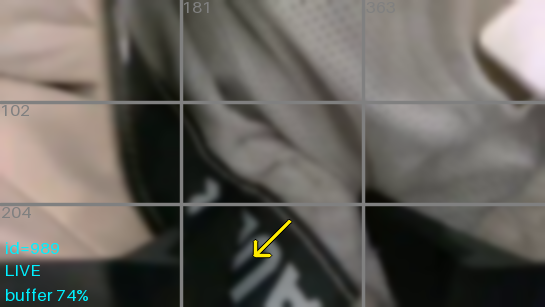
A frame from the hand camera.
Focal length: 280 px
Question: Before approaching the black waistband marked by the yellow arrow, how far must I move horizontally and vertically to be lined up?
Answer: 1.8 centimeters to the left; 1.3 centimeters down

